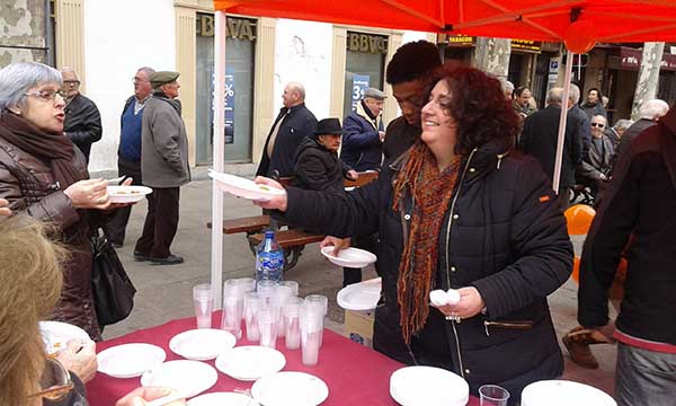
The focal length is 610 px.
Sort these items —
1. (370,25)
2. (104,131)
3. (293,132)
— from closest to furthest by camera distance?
(370,25)
(293,132)
(104,131)

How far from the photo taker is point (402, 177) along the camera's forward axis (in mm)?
2348

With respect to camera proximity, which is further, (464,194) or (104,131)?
(104,131)

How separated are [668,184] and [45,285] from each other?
78.9 inches

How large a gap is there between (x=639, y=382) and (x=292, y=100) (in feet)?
15.8

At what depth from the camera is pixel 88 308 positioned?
274 cm

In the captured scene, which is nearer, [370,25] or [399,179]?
[399,179]

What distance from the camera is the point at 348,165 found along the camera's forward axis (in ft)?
23.0

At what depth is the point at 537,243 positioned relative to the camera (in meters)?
2.10

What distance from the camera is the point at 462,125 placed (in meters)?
2.19

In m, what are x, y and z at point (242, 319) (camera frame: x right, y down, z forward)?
(-0.39, 0.47, 2.45)

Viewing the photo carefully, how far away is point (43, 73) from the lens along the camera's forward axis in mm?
2682

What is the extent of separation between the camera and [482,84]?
2.22 m

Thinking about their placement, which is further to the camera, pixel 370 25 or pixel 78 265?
pixel 370 25

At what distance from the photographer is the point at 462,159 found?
220cm

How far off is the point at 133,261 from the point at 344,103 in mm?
8763

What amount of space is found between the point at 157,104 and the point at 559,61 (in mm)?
16022

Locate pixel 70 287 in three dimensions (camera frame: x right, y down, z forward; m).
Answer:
(-1.17, 0.37, 2.64)

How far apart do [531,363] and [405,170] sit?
85 centimetres

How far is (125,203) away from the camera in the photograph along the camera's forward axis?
2.79m

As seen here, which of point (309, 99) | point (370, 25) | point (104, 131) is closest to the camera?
point (370, 25)

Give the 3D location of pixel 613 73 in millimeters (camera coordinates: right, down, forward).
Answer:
(10369, -4856, 22781)

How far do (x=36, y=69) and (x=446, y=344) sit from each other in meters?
2.11
